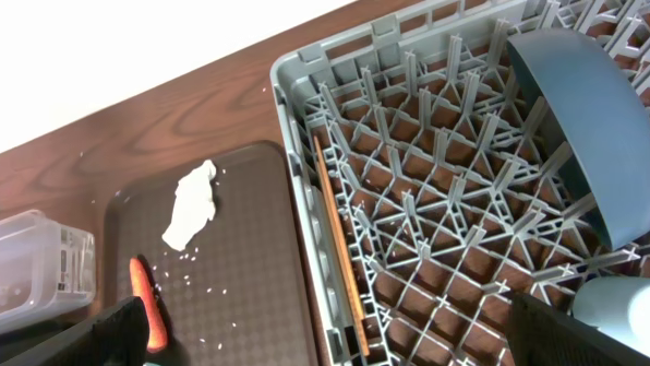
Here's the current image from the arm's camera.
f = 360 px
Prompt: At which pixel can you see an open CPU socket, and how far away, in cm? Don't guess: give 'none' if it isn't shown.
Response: none

Prompt: Would the gripper have to move left or right to meet the dark-blue dish at (592, 131)? Don't guess: give 'none' if it isn't shown.
Response: Pretty sure it's right.

Prompt: Do you have the light-blue cup in sight?
Response: yep

